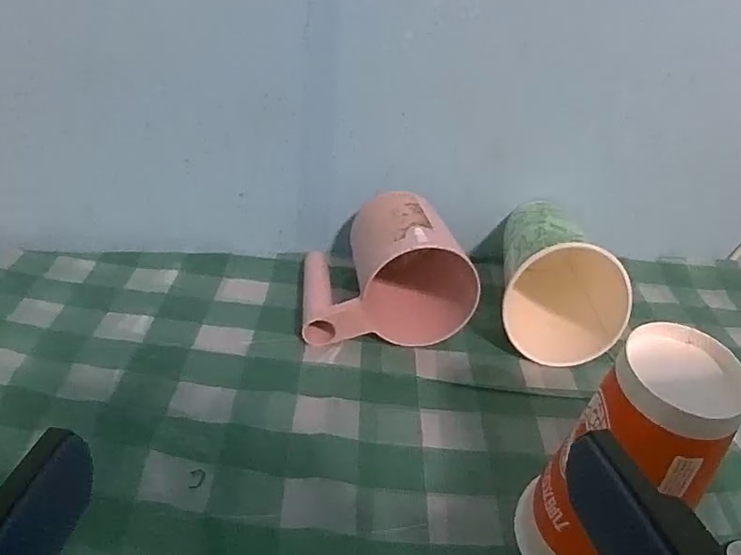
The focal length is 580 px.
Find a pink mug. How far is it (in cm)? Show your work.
Location: (420, 286)
Edge pixels: (391, 192), (391, 342)
Apparent span = 342 − 192 = 150 px
Actual span ≈ 10.3 cm
Depth = focal length × actual span ÷ apparent span = 580 × 10.3 ÷ 150 = 39.8 cm
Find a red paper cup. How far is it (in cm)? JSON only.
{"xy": [675, 395], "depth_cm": 17.3}
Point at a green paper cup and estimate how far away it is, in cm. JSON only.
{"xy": [565, 306], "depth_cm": 38.7}
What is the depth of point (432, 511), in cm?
25.4
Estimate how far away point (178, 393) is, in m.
0.313
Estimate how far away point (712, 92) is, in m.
0.393
